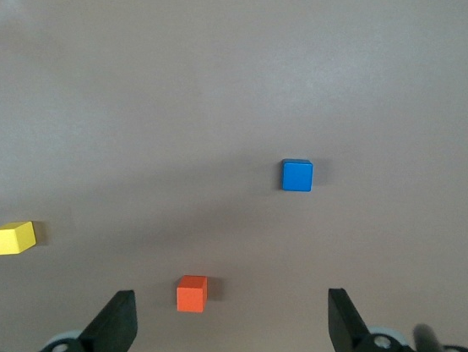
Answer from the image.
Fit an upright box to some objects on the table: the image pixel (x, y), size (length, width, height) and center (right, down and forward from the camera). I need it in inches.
- blue cube: [296, 173], [2.0, 2.0, 1.9], [4.3, -0.2, 22.8] in
- orange cube: [192, 290], [2.1, 2.0, 2.0], [-3.1, 8.9, 25.4] in

